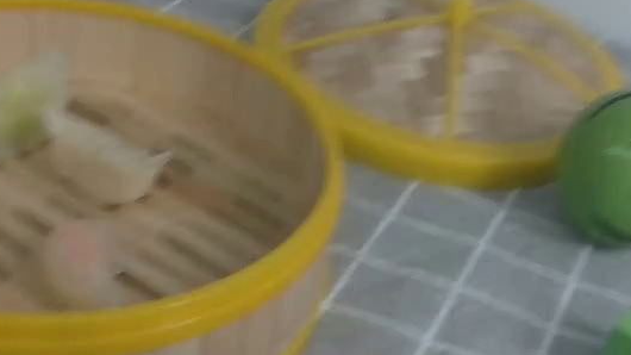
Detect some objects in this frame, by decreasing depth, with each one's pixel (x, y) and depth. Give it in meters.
1. white dumpling: [99, 163], 0.447 m
2. white dumpling: [76, 262], 0.417 m

